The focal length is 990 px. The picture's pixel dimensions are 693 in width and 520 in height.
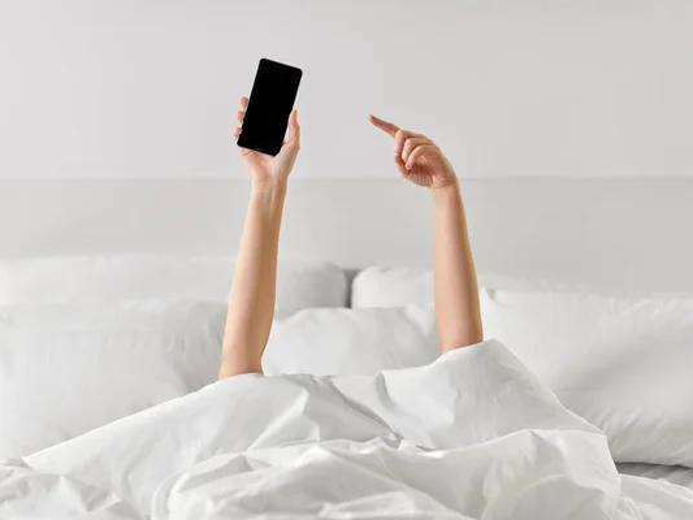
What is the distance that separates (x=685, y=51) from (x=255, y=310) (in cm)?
130

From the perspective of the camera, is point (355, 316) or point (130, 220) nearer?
point (355, 316)

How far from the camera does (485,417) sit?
1.64 metres

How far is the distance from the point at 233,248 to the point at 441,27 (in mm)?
805

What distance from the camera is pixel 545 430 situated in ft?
4.90

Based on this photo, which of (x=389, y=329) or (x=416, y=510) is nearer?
(x=416, y=510)

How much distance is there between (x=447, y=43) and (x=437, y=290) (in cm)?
88

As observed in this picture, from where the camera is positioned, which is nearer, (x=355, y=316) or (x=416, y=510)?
(x=416, y=510)

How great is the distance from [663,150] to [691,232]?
0.24 m

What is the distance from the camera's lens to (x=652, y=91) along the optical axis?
2.48 m

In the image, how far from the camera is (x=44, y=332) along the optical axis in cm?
215

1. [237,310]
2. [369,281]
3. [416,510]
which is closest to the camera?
[416,510]

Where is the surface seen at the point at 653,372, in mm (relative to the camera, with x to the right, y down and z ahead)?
(632, 232, 2029)

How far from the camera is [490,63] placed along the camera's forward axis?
101 inches

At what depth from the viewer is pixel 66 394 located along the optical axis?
82.0 inches

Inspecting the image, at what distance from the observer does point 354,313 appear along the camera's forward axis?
224cm

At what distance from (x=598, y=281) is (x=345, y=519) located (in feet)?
4.67

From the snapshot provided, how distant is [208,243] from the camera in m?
2.66

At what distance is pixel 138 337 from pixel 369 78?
3.13 ft

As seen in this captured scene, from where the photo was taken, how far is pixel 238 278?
6.49ft

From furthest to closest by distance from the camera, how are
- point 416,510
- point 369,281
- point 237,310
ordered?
point 369,281, point 237,310, point 416,510

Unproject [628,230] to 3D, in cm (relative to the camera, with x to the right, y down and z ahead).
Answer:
(69, -7, 241)

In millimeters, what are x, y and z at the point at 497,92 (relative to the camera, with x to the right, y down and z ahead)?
(393, -436, 2568)
